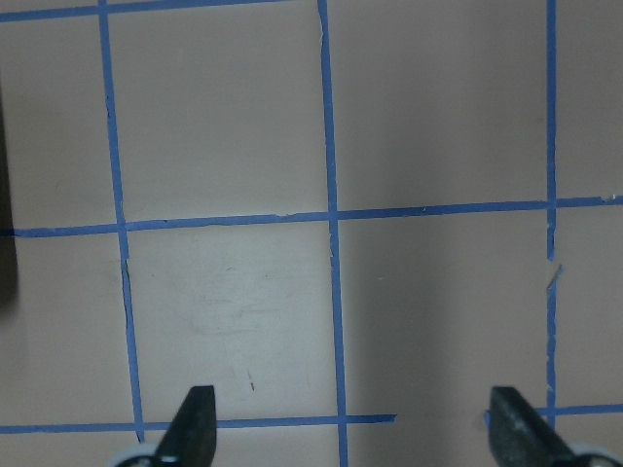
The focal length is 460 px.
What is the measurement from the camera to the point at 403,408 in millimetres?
545

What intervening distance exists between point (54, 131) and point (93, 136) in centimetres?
4.4

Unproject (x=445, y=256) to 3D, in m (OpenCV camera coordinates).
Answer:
(0.143, 0.028, 0.517)

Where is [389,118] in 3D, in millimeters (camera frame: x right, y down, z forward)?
(77, -124, 496)

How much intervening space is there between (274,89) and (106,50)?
0.19 m

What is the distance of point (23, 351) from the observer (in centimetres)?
54.6

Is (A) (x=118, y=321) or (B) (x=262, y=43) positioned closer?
(B) (x=262, y=43)

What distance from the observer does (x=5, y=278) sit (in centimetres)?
53.3

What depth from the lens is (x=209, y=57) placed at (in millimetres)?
492

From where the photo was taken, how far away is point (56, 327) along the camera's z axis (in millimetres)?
541

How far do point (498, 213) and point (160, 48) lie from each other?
1.355ft

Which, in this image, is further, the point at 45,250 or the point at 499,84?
the point at 45,250

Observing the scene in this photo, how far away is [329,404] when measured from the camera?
54.6 cm

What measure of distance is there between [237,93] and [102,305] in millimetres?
292

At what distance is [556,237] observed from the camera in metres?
0.51

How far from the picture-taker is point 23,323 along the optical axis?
0.54 meters

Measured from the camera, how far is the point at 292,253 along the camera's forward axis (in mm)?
521

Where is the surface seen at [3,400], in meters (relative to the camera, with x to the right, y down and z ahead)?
(-0.388, 0.207, 0.556)

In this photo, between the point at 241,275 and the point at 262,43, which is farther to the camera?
the point at 241,275

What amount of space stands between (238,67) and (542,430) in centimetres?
46.4

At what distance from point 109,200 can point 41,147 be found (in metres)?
0.10
